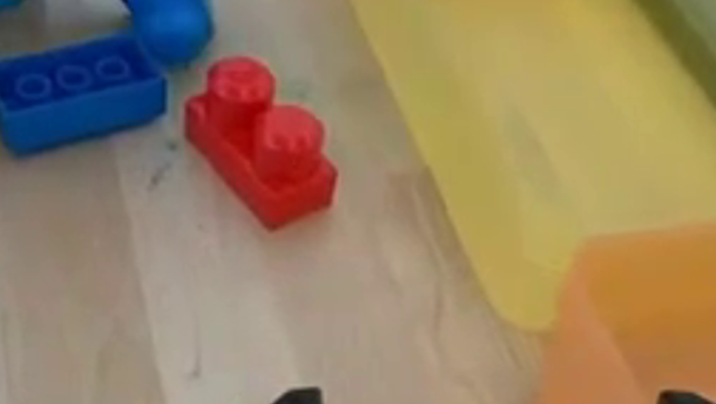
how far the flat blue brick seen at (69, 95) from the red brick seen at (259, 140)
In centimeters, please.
7.7 cm
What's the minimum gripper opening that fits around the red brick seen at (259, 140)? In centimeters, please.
4.2 cm
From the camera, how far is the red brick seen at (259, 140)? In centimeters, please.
34.2 cm
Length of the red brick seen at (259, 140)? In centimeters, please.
6.5 cm
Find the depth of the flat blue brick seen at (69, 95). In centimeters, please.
35.1 cm
